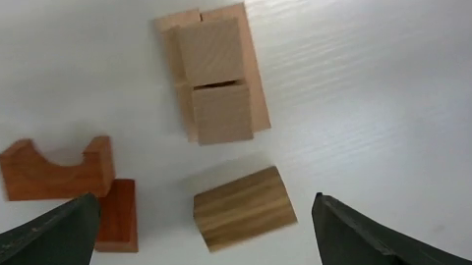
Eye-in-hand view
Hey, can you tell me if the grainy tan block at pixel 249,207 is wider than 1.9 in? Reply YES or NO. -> NO
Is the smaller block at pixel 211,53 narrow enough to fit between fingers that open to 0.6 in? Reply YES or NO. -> NO
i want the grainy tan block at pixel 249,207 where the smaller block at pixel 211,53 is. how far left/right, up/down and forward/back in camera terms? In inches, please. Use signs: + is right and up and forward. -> (-1, 3, -2)
